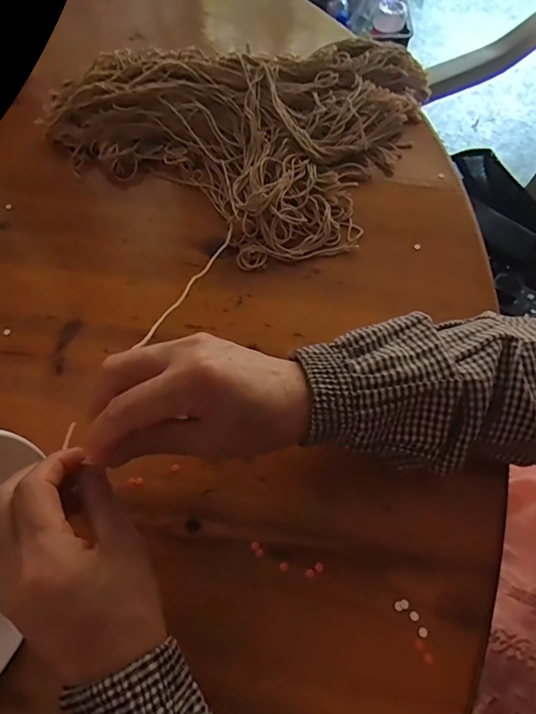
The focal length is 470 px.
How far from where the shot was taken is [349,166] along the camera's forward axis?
0.437m

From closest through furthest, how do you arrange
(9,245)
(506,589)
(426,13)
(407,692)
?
(407,692) → (506,589) → (9,245) → (426,13)

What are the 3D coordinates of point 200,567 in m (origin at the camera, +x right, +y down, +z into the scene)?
(-0.043, 0.134, 0.299)

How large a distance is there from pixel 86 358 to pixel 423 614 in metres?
0.294

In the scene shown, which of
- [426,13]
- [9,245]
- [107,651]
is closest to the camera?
[107,651]

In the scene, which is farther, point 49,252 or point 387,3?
point 387,3

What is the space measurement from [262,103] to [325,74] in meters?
0.074

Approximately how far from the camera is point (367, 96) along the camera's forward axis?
1.470ft

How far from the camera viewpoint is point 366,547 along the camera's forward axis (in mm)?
301

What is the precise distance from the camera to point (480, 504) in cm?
30.2

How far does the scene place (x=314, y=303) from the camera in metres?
0.385

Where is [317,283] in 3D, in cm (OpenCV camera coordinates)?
(4.2, -6.2, 39.3)

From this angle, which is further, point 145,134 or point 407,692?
point 145,134

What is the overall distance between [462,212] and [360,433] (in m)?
0.256

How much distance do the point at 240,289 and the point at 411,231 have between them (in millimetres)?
157

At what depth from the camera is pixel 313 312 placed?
1.255 ft

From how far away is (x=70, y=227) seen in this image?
0.431 meters

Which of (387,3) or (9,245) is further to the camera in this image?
(387,3)

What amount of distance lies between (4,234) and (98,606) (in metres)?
0.352

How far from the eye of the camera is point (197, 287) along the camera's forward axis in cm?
39.0

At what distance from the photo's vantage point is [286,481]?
321 millimetres

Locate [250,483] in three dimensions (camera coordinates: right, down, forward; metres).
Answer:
(-0.012, 0.087, 0.321)

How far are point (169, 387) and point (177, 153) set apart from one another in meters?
0.302
